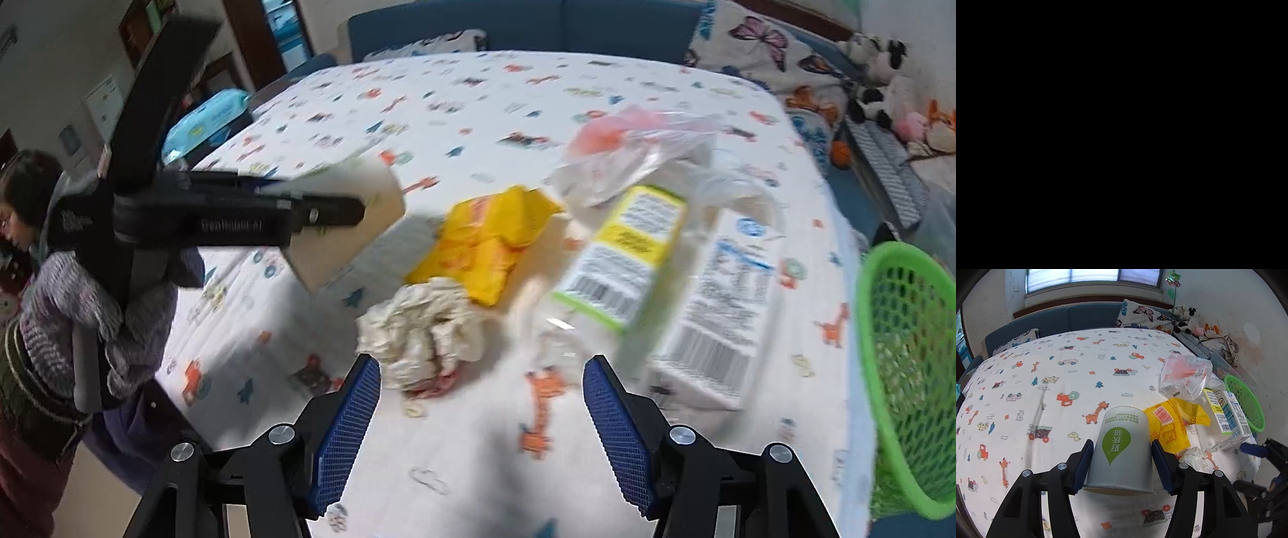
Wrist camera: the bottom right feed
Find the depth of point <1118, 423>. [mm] 112 mm
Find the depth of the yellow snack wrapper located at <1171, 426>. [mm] 180 mm
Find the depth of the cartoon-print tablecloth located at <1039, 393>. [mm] 228 mm
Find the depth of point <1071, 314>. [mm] 866 mm
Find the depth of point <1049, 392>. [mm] 230 mm
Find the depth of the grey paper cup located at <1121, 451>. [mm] 91 mm
